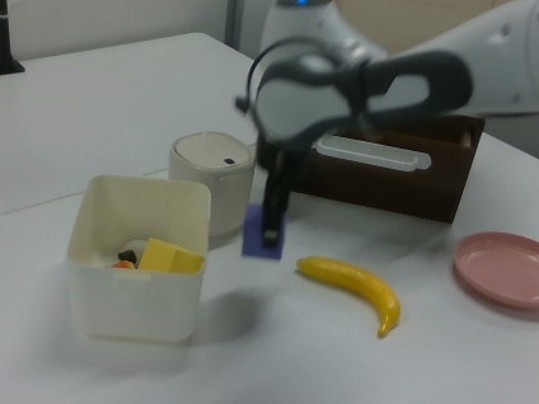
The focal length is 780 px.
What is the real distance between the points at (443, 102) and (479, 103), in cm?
3.4
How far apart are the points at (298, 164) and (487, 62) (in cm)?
35.5
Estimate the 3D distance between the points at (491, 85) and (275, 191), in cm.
38.4
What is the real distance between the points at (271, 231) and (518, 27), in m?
0.457
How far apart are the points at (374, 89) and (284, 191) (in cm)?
30.0
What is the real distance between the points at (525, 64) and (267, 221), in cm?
43.5
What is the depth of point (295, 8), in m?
0.905
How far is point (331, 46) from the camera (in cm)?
90.1
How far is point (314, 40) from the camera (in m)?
0.911
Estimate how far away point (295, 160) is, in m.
1.018
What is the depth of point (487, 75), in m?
0.706
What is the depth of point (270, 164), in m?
1.027
